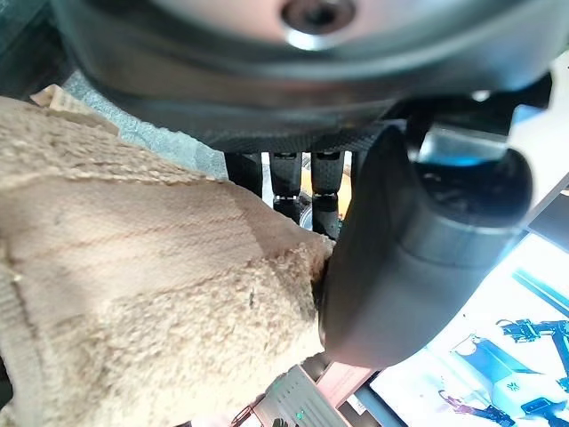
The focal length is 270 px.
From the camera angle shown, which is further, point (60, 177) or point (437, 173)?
point (60, 177)

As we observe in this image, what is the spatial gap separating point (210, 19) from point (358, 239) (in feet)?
0.161

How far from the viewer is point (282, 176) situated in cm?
14.7

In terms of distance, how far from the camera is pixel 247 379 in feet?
0.254

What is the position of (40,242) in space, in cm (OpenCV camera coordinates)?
(-6.5, 0.5, 6.8)

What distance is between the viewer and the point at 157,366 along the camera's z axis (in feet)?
0.228

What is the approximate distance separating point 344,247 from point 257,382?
0.049 meters

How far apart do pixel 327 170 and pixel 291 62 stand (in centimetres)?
10.0

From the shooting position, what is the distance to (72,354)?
0.217 feet

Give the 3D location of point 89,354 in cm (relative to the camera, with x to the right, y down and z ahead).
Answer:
(-5.2, 3.3, 6.7)

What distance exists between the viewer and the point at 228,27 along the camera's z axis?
42 millimetres

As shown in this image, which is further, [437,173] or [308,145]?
[308,145]

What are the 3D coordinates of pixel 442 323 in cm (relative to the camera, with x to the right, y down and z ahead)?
(3.3, 2.3, 6.2)

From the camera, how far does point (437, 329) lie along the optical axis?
0.064 metres

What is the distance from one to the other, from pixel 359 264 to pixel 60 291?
7.5cm

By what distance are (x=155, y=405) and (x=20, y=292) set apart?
0.141 feet

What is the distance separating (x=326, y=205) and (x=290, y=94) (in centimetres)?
11.3

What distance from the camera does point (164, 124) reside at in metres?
0.061

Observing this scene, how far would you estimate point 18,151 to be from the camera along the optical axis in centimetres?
7.4

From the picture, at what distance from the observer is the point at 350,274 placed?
0.221 ft

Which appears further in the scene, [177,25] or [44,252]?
[44,252]
